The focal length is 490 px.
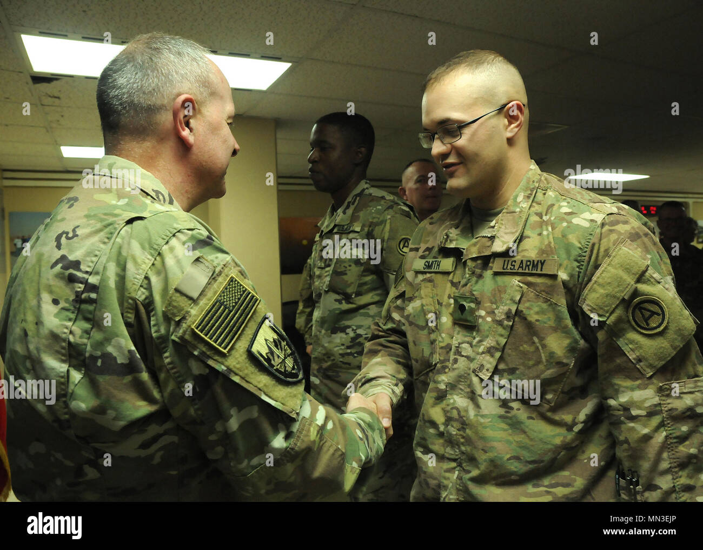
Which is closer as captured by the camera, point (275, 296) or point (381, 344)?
point (381, 344)

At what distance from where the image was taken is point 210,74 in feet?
3.39

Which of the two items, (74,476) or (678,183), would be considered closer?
(74,476)

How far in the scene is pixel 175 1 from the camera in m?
2.31

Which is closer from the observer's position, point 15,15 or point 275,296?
point 15,15

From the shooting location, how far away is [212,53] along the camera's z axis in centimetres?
286

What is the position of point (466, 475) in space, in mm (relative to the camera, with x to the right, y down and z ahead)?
(274, 477, 1168)

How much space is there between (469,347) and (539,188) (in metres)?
0.44

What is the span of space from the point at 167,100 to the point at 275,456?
0.71m

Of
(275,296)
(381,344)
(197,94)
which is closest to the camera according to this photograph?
(197,94)

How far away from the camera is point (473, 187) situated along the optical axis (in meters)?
1.27

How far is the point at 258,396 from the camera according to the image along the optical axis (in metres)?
0.79

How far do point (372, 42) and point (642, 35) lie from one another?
155cm

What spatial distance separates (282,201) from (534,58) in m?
4.80

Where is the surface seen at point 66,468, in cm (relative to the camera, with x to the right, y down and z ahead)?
(-49, 33, 85)

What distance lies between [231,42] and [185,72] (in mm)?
1986

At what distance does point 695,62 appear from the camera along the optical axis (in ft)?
10.7

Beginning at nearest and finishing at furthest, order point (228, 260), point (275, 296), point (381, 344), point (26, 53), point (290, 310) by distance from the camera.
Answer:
point (228, 260), point (381, 344), point (26, 53), point (275, 296), point (290, 310)

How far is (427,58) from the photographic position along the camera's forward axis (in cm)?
303

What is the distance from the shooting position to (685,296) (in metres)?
3.32

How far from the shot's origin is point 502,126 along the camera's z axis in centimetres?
124

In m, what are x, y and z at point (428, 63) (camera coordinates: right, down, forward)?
(0.49, -1.34, 3.11)

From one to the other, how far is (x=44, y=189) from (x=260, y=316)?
657 centimetres
